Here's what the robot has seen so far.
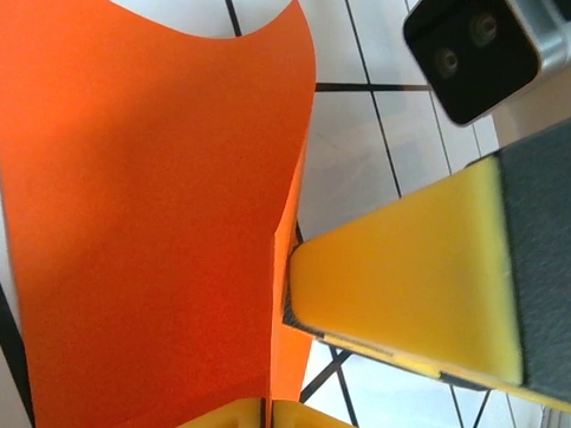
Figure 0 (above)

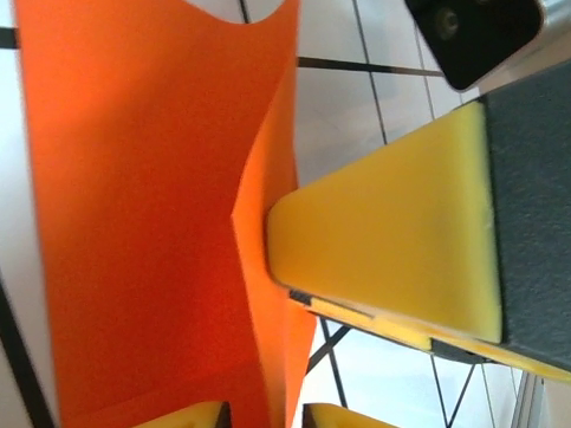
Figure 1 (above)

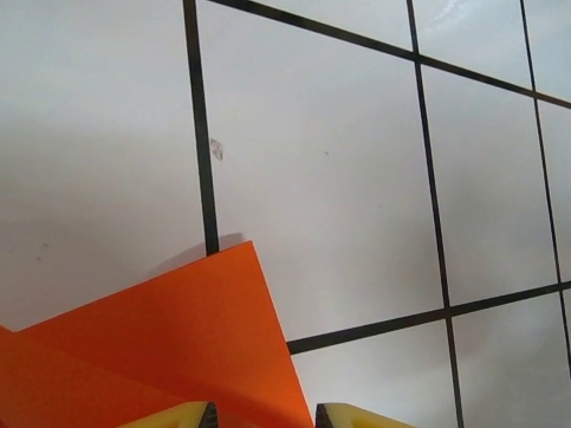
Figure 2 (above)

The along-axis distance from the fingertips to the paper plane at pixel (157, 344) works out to 1.9 cm.
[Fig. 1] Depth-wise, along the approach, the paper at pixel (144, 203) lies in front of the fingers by 3.1 cm.
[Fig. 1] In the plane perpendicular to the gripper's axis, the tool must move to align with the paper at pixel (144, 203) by 2.8 cm left and 3.5 cm up.
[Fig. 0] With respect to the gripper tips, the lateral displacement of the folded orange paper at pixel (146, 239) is 2.8 cm left.
